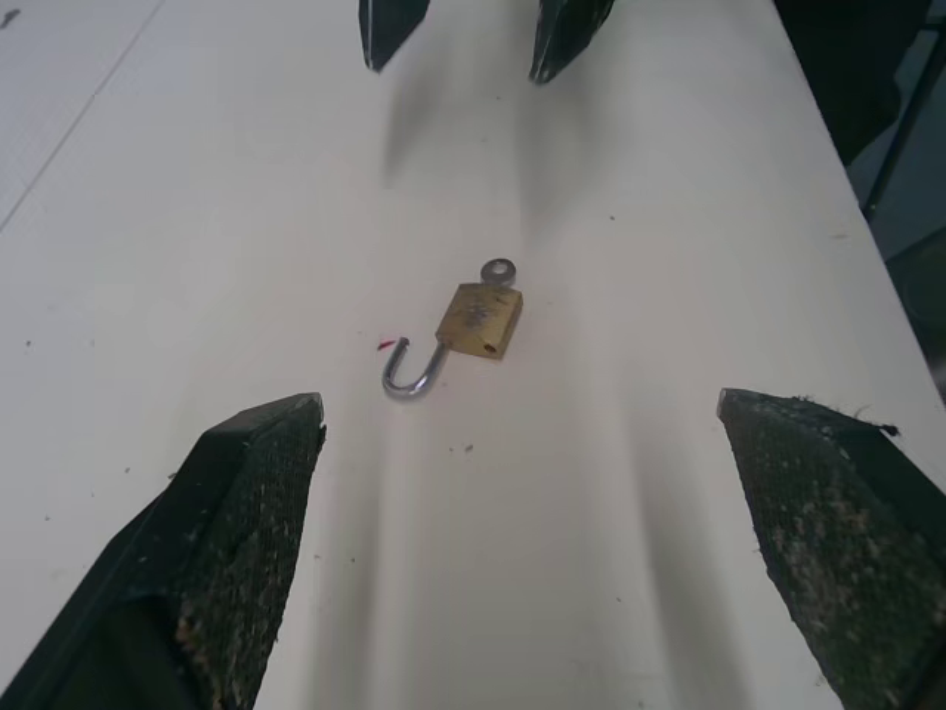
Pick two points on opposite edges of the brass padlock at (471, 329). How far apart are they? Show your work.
Real span ≈ 5.3 cm
Opposite edges: (395, 397), (516, 290)
Span in the image = √((516 - 395)² + (397 - 290)²) = 162 px
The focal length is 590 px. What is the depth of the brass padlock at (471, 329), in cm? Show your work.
Depth = focal length × real span / span in the image = 590 × 5.3 / 162 = 19.3 cm
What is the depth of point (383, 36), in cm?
19.5
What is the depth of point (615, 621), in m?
0.143
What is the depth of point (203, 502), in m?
0.064
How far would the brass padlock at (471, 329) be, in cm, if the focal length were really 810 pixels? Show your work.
Depth = focal length × real span / span in the image = 810 × 5.3 / 162 = 26.5 cm
